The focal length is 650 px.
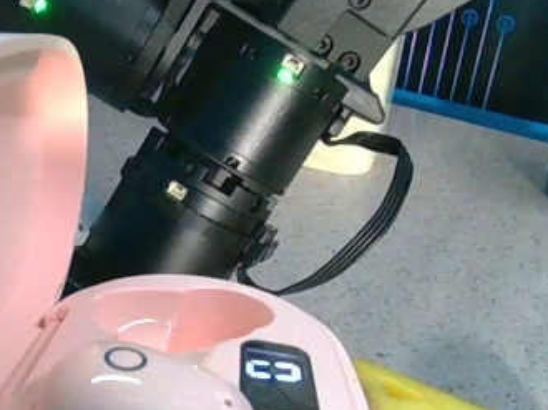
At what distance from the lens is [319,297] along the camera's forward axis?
41.1 centimetres

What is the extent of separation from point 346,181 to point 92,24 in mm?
375

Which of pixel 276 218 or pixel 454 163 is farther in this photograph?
pixel 454 163

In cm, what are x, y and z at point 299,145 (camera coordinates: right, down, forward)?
(0.8, -2.1, 22.9)

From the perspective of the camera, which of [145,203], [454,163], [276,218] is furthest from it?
[454,163]

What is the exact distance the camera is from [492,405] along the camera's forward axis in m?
0.349

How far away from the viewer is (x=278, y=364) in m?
0.076

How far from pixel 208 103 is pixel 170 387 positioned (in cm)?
17.2

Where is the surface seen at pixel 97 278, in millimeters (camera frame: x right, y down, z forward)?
(-64, 26, 229)

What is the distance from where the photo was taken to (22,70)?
2.76 inches

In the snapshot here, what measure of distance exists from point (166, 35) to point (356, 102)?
7.3 centimetres

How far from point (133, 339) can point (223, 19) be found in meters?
0.158

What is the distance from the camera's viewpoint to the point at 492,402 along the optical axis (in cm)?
35.0

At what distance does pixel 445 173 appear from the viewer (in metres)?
0.586

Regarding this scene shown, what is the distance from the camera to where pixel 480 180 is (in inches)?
22.91

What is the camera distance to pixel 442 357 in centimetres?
37.6

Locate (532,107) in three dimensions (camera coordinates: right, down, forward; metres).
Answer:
(0.273, -0.106, 0.736)

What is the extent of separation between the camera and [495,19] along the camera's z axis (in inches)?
28.28

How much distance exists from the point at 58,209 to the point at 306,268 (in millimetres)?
356

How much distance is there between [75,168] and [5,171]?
17mm

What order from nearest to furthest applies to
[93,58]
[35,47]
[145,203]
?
[35,47] → [93,58] → [145,203]

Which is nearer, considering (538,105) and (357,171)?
(357,171)
